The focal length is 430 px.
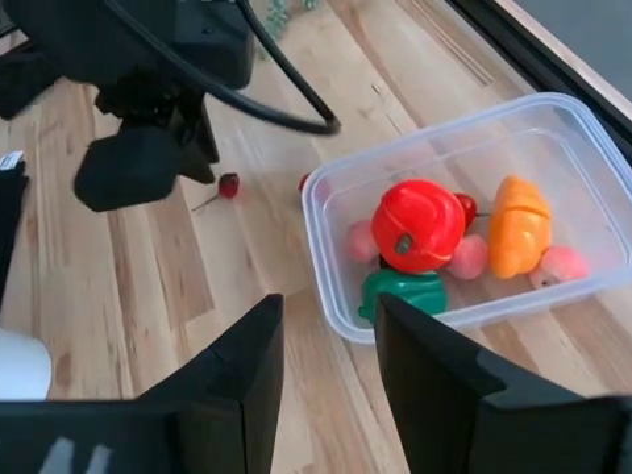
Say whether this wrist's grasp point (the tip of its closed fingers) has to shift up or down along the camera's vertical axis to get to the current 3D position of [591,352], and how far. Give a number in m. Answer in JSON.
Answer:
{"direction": "down", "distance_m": 0.053}

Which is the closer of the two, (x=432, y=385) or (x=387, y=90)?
(x=432, y=385)

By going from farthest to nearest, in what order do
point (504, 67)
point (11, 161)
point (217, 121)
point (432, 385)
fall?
1. point (11, 161)
2. point (217, 121)
3. point (504, 67)
4. point (432, 385)

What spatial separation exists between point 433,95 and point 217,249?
0.790 ft

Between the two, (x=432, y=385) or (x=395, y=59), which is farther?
(x=395, y=59)

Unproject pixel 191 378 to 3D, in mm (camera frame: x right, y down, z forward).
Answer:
(-19, 21, 63)

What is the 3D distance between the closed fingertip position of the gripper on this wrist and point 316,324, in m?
0.225

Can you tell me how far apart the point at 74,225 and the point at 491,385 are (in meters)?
0.479

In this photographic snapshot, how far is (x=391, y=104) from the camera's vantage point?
0.401m

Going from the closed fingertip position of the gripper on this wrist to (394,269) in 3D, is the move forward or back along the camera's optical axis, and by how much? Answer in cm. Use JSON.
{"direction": "forward", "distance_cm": 17.8}

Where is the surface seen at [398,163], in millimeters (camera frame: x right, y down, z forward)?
(54, -49, 287)

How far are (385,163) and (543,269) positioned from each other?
120 millimetres

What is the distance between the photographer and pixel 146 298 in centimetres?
38.0

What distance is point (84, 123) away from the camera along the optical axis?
0.518m

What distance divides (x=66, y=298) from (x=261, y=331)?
0.402 meters

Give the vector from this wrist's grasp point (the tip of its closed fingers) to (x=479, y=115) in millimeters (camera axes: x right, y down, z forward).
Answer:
(95, -93, 157)

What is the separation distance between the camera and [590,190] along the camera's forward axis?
25.9 cm

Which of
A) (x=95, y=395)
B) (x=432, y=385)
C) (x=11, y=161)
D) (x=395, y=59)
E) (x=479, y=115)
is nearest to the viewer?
(x=432, y=385)

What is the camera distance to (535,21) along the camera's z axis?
15.33 inches

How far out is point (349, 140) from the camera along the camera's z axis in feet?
1.300

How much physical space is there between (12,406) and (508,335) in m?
0.303

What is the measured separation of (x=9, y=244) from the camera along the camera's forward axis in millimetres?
456

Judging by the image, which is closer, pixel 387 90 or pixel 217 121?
pixel 387 90

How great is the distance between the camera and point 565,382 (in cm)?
27.1

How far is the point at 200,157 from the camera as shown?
25.7 centimetres

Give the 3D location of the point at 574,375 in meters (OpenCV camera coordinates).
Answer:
(0.160, 0.086, 0.271)

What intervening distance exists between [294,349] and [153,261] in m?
0.166
